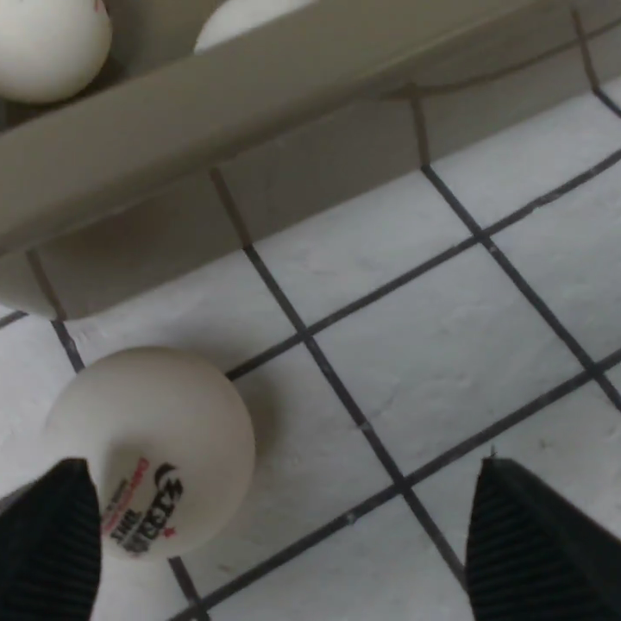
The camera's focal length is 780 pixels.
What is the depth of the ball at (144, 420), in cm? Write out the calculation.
Real size ≈ 3.9 cm
Edge pixels: (110, 355), (206, 540)
Size in the image = √((206 − 110)² + (540 − 355)²) = 208 px
Depth = focal length × real size ÷ size in the image = 780 × 3.9 ÷ 208 = 14.6 cm
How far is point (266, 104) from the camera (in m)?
0.094
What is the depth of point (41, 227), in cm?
9.1
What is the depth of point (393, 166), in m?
0.179
